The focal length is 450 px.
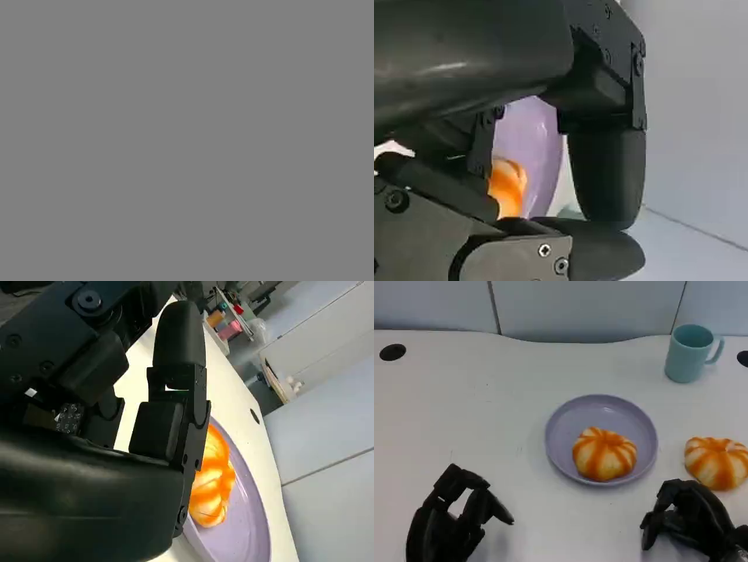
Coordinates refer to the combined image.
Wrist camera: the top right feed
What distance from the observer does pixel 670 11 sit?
22.57 inches

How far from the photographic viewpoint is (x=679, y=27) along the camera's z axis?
0.573m

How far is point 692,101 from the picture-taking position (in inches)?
23.40

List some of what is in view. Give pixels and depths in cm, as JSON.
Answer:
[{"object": "roll", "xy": [507, 188], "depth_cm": 37.4}, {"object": "plate", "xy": [534, 140], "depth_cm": 46.4}]

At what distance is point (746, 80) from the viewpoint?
0.550 meters

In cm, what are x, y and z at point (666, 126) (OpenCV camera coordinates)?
(14.9, -1.9, 62.5)

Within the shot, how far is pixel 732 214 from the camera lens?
0.618m

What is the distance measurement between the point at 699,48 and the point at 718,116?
0.091 meters

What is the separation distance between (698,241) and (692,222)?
3.6cm

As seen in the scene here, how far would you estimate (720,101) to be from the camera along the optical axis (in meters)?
0.575

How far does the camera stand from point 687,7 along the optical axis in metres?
0.560

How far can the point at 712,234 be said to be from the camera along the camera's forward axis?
64.6 centimetres

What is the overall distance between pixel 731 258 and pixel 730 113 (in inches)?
8.96

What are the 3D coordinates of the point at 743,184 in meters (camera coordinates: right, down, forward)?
(0.251, 0.059, 0.594)

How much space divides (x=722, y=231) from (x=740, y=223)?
0.031 metres
